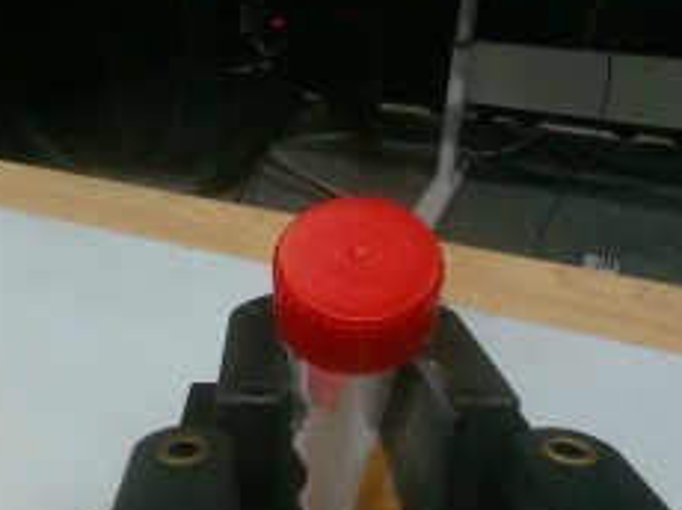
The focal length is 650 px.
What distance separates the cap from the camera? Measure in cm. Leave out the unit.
6.5
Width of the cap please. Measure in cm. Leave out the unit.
1.7
